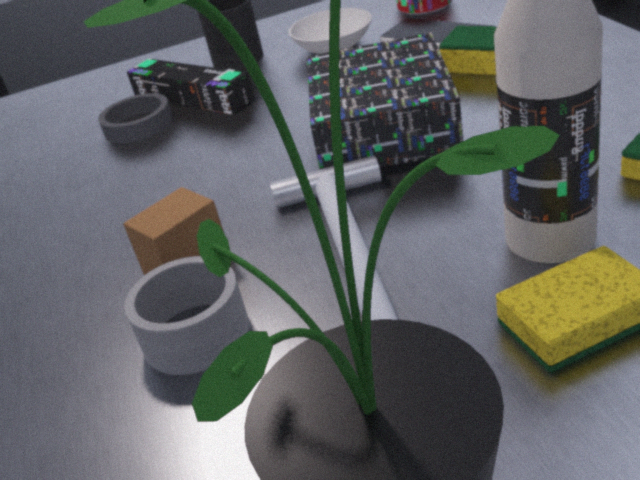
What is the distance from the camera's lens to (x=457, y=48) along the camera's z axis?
93.5 centimetres

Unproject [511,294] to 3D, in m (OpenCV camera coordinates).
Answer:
(0.142, 0.040, 0.564)

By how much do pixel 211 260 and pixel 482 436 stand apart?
0.163m

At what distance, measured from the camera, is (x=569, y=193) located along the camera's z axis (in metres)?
0.590

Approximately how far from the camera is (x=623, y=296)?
54.0 cm

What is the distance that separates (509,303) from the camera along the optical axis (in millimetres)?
556

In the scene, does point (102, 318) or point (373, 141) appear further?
point (373, 141)

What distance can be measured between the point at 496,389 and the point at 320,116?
463mm

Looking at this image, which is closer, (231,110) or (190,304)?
(190,304)

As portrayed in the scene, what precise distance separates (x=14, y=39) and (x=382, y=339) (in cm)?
418.6

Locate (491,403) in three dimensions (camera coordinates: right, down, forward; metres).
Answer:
(0.084, 0.080, 0.371)

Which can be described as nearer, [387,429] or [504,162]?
[504,162]

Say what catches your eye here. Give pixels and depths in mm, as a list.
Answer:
- mug (243,27): 1076 mm
- sponge (573,307): 541 mm

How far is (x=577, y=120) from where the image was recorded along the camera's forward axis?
555 millimetres

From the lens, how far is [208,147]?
0.919m

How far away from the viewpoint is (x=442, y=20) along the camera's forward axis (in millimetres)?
1112

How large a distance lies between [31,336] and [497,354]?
40.8 centimetres

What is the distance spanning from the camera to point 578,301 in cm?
54.4
